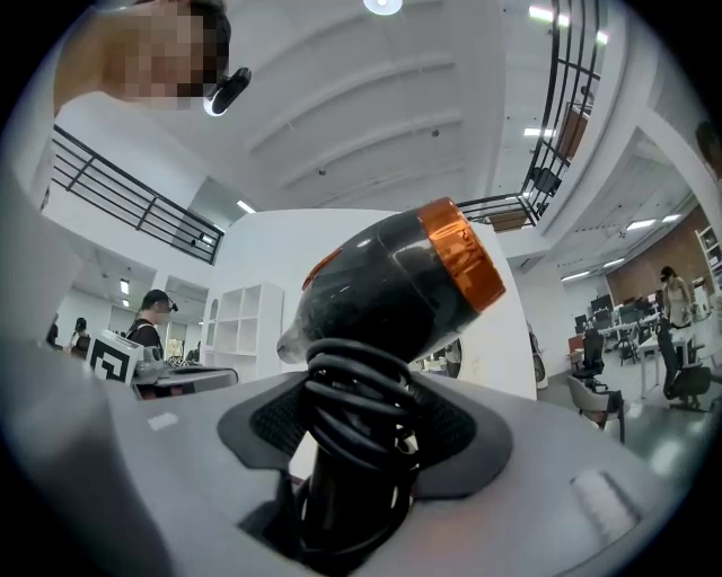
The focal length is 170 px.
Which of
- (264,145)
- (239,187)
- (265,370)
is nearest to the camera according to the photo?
(265,370)

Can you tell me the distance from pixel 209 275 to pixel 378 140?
490.3cm

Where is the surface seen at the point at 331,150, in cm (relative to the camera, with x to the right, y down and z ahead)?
(-78.3, -359.6, 366.7)

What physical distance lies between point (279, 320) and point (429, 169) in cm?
527.3

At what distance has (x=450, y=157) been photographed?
3.567 meters

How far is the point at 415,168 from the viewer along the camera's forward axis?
4.124 m

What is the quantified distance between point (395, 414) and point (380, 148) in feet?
17.179

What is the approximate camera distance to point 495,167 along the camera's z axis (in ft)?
10.709

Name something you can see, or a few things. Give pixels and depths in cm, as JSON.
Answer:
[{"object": "hair dryer", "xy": [394, 283], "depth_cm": 7.1}]

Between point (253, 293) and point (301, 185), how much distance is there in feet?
14.210

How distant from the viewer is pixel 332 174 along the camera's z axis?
426.0 cm

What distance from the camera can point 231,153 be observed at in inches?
117.61

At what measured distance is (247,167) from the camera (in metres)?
3.450

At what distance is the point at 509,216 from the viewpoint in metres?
2.521

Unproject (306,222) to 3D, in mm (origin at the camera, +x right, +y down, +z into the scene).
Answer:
(-649, -781, 1880)

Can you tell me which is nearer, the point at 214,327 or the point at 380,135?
the point at 214,327

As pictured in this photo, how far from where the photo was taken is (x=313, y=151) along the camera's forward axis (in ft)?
11.827

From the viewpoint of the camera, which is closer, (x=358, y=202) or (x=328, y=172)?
(x=328, y=172)
